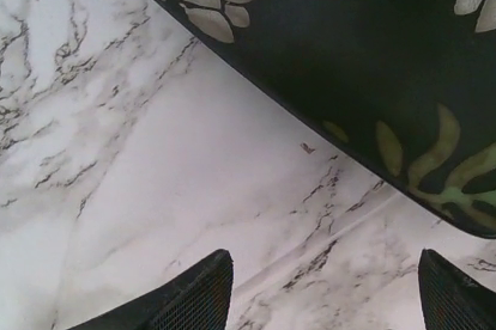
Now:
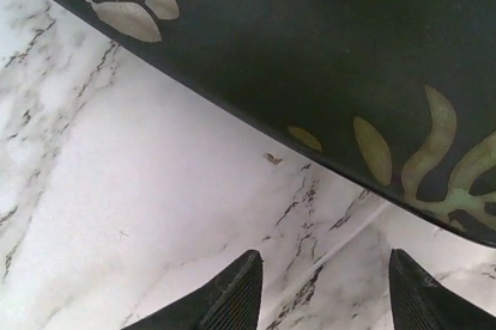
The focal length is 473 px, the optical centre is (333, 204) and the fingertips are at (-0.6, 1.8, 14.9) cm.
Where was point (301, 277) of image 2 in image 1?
[317, 248]
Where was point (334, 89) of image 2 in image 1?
[364, 96]
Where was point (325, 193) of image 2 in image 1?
[346, 181]
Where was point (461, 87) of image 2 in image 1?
[467, 108]
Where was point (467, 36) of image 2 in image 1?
[477, 67]
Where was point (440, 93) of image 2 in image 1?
[449, 111]
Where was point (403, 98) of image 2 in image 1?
[418, 111]
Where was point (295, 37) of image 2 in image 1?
[338, 53]
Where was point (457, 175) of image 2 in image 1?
[453, 176]
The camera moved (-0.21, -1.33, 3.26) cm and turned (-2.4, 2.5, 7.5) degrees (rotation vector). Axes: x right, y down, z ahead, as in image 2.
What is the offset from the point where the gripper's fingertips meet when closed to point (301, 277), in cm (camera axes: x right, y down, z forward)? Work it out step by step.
Match in image 1: (317, 248)
Lens distortion: small
Corrected for the turn = (317, 248) rotated by (2.4, -2.5, -7.5) degrees = (301, 231)
Shift in y = 231 - 277 = -46 px
Pixels from centre = 231 - 204 = 27 px
Depth = (focal length * move down - pixels from centre * move ahead) / shift = (473 * (-1.33) - 27 * 3.26) / (-46) = (-629.09 - 88.02) / (-46) = -717.11 / (-46) = 15.6 cm
Right of the camera = (x - centre x) * depth / focal length = (301 - 333) * 15.6 / 473 = -1.1 cm
Down from the camera = (y - centre y) * depth / focal length = (277 - 204) * 15.6 / 473 = 2.4 cm
From the fingertips = (right, down, depth) - fingertips = (-1.1, 2.4, 15.6) - (-0.6, 1.8, 14.9) = (-0.5, 0.6, 0.7) cm
Would closing now pinch that exact spot? yes
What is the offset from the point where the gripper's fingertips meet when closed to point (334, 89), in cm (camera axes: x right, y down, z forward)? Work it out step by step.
Match in image 1: (364, 96)
Lens distortion: small, but there's too little parallax to triangulate reliably
Depth ≈ 14.0 cm
Right of the camera = (x - centre x) * depth / focal length = (334 - 333) * 14.0 / 473 = 0.0 cm
Down from the camera = (y - centre y) * depth / focal length = (89 - 204) * 14.0 / 473 = -3.4 cm
From the fingertips = (right, down, depth) - fingertips = (0.0, -3.4, 14.0) - (-0.6, 1.8, 14.9) = (0.6, -5.2, -0.9) cm
Would closing now pinch that exact spot? no
